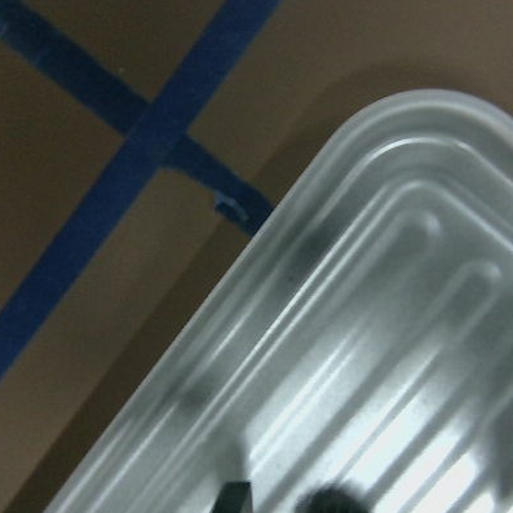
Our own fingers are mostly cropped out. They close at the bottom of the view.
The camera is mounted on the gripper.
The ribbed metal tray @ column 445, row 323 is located 2.1 inches from the end effector's fingertips.
